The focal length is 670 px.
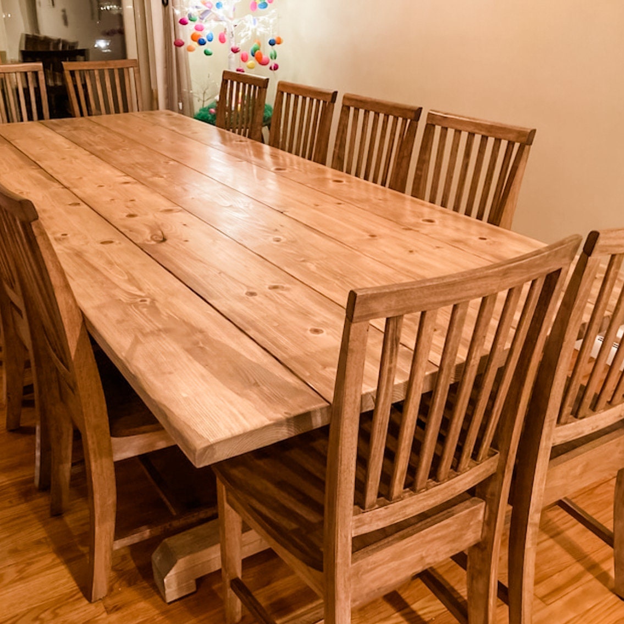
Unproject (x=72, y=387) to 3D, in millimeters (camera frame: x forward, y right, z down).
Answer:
(1408, -501, 158)

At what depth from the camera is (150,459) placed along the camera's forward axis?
2.04 meters

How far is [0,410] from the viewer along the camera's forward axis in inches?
88.8

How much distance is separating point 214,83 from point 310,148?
215cm

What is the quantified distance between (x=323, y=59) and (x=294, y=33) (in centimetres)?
38

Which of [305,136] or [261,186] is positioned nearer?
[261,186]

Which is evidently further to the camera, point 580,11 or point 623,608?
point 580,11

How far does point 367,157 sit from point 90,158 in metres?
0.99

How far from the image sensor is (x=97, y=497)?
1.44m

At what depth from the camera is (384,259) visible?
1581 mm

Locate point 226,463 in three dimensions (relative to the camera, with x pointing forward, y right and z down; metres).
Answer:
(1.32, -0.17, 0.30)

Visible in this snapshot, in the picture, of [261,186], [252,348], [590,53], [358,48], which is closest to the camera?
[252,348]

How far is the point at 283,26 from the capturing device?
4.40 metres

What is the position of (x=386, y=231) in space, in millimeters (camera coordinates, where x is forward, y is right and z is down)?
(1775, 196, -212)

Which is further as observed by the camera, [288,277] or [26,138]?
[26,138]

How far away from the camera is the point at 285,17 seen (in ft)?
14.3

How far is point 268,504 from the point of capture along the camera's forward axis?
1198mm

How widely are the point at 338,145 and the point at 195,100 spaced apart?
7.69 feet

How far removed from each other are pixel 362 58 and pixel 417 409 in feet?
10.4

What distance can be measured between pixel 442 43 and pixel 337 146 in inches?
41.8

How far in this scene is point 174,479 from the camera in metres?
1.97

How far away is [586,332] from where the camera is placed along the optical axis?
1156 mm

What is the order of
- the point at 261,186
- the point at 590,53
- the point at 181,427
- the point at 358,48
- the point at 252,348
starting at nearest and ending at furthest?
the point at 181,427, the point at 252,348, the point at 261,186, the point at 590,53, the point at 358,48
